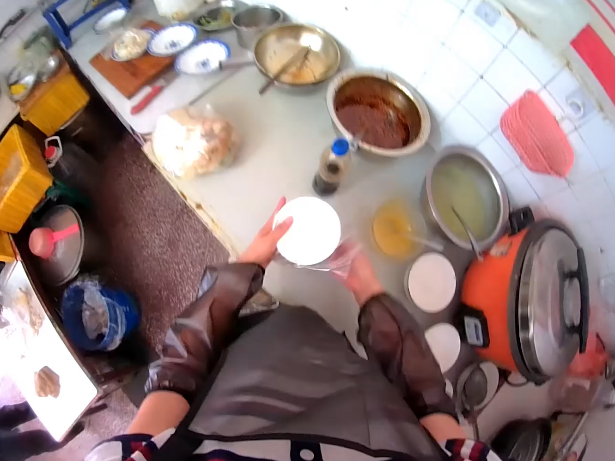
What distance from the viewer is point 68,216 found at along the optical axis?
0.99 metres

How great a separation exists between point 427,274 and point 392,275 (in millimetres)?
90

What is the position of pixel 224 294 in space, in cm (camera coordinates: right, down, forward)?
(-11.9, 9.2, 39.1)

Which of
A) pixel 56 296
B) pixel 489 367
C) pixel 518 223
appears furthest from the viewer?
pixel 56 296

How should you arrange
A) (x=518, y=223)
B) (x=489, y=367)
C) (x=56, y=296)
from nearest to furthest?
(x=518, y=223), (x=489, y=367), (x=56, y=296)

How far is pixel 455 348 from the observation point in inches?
23.80

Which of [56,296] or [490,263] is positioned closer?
[490,263]

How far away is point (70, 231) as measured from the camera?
3.168 ft

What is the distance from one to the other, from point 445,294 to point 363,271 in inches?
10.29

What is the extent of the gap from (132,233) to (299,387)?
4.685 ft

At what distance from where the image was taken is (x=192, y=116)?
0.62m

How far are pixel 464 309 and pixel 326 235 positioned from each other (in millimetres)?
414

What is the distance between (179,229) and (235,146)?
0.90m

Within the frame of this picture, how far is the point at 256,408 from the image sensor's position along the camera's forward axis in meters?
0.22

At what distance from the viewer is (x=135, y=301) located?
125.4cm

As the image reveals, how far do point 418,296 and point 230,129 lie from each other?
58.5 centimetres

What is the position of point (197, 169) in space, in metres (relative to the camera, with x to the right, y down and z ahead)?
(-0.257, -0.147, 0.623)

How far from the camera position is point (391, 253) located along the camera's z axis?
2.083 feet

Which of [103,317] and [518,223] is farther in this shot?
[103,317]

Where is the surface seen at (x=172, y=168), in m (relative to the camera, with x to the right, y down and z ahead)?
(-0.318, -0.152, 0.611)

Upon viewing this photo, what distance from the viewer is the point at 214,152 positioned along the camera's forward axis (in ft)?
1.99

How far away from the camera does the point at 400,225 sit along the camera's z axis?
682 mm
